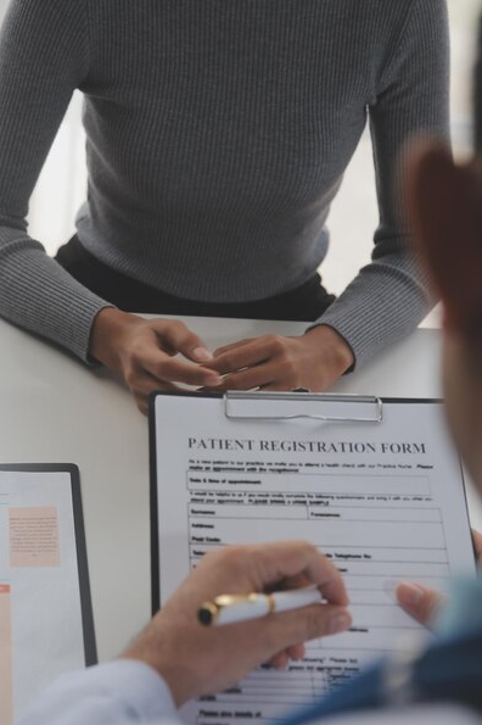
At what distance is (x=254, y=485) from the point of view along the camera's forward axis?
2.32 ft

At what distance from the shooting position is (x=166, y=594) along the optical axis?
629 millimetres

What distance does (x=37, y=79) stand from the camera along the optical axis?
97 centimetres

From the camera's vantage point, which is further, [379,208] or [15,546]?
[379,208]

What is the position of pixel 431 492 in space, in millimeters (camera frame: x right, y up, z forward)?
(150, -103, 715)

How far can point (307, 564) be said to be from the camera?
594mm

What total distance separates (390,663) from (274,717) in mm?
235

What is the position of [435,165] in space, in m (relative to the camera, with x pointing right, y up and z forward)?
(0.08, 0.09, 0.39)

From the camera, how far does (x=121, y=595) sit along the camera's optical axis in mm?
671

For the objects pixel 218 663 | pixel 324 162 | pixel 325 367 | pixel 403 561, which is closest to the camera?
pixel 218 663

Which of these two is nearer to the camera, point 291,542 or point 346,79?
point 291,542

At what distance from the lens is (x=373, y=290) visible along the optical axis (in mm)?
1028

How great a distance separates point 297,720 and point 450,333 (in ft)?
0.60

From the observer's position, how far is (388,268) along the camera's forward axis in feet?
3.48

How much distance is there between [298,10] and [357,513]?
1.97ft

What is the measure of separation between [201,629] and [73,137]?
184 cm

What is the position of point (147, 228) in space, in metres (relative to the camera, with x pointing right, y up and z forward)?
(-0.12, 0.17, 1.13)

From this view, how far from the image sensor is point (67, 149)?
7.33 ft

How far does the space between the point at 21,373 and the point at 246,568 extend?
15.5 inches

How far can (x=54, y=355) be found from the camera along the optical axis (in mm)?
922

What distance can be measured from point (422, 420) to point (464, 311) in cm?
38

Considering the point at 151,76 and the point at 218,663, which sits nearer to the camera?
the point at 218,663

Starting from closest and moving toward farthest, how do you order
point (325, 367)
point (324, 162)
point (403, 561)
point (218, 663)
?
point (218, 663) < point (403, 561) < point (325, 367) < point (324, 162)
